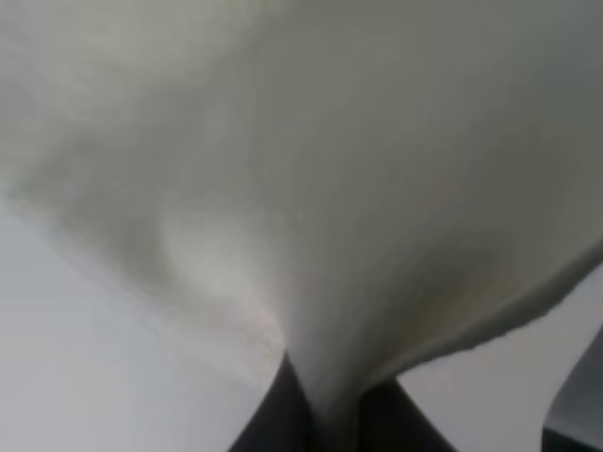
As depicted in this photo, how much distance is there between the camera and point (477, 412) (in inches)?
9.53

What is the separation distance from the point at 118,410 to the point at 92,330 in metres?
0.037

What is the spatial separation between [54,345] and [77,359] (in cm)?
1.0

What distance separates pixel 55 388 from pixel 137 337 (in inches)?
1.59

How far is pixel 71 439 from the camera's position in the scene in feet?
0.767

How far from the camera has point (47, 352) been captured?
221 millimetres

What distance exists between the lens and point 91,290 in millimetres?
212

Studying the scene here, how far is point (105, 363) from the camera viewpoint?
225mm

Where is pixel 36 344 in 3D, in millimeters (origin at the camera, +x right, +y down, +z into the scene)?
(-100, 46, 220)

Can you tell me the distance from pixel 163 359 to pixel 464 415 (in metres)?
0.126

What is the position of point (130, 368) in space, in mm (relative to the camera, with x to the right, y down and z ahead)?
(-66, 57, 226)

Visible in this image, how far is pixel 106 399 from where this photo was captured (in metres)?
0.230

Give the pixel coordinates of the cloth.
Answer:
(311,208)

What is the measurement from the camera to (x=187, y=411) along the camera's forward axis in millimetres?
234

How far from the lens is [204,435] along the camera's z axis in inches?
9.40
